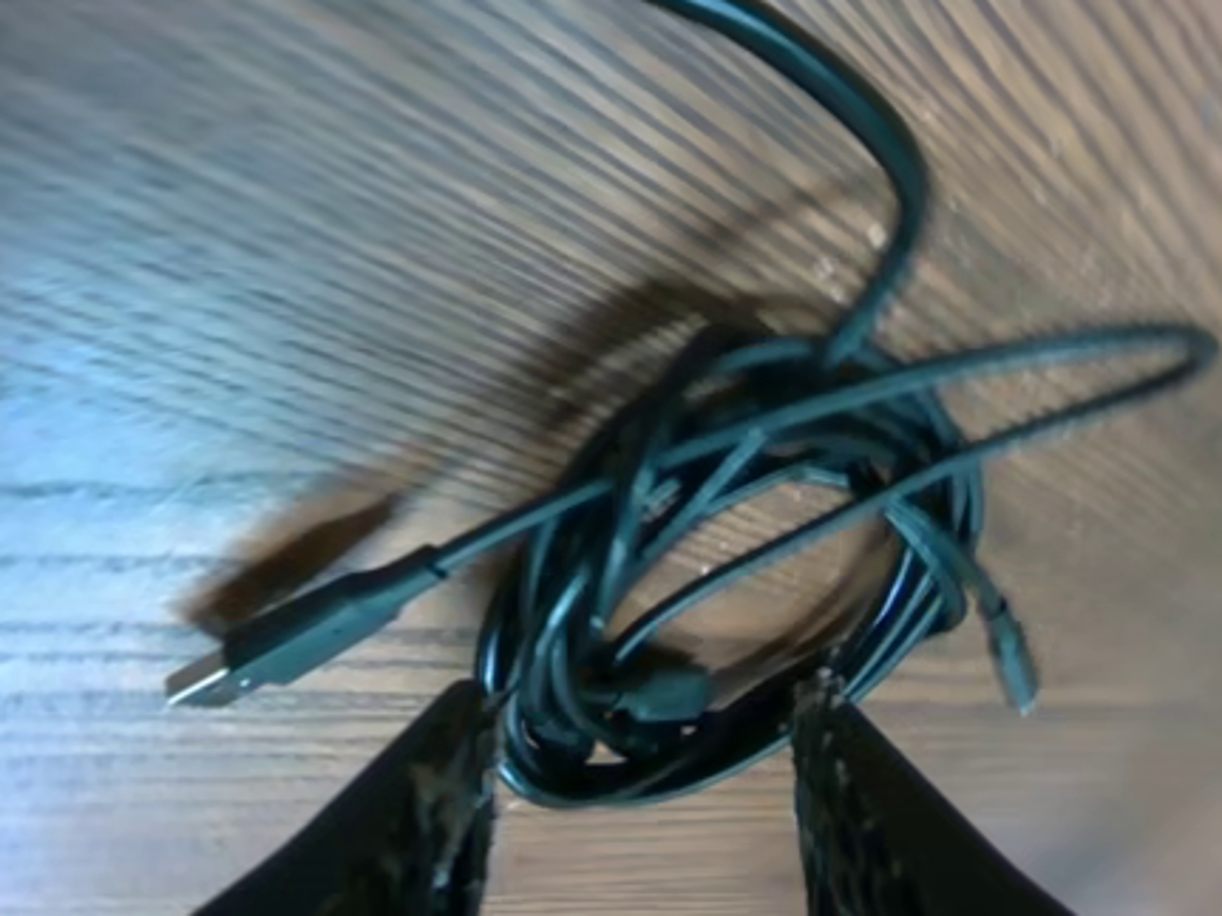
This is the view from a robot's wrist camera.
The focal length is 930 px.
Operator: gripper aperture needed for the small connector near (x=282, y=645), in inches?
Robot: 0.5
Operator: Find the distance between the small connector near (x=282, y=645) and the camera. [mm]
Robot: 155
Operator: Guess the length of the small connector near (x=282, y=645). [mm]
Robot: 55
